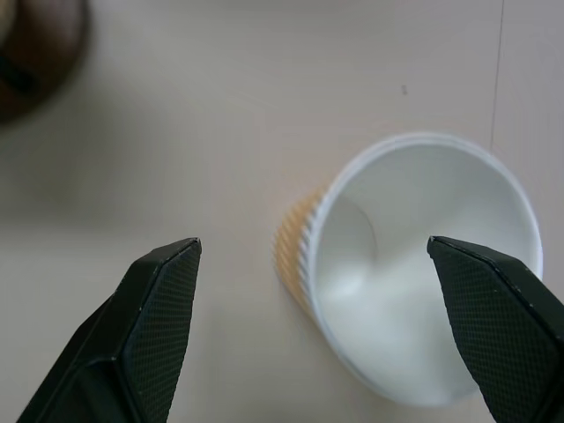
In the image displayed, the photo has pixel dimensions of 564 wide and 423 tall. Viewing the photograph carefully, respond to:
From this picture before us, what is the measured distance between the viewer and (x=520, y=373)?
6.5 cm

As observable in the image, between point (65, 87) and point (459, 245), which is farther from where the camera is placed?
point (65, 87)

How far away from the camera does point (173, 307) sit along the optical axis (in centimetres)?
7.7

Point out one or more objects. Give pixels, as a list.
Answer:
- cup (415, 265)

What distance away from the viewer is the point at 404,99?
0.197 m

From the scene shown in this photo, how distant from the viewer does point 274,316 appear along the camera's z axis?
0.549 feet

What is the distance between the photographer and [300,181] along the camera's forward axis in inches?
7.02

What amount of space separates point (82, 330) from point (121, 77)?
131mm

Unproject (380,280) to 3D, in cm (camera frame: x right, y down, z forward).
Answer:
(5.1, 3.5, 17.4)

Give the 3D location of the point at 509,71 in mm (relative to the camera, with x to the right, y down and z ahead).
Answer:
(151, -91, 224)

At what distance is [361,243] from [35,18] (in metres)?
0.177

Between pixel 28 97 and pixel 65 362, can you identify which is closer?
pixel 65 362

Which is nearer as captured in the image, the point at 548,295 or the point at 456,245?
the point at 548,295

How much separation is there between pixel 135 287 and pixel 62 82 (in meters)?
0.125

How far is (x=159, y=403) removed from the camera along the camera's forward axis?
6.7 cm

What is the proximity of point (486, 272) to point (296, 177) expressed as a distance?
113 mm

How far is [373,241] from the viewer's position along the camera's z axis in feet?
0.590

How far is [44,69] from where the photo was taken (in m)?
0.146
